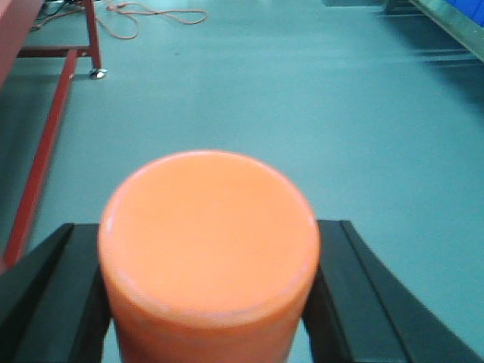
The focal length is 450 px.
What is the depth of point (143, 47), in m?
2.276
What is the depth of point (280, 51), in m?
2.279
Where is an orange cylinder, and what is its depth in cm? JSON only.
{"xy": [209, 262], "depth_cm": 9.0}
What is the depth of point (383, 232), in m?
1.418
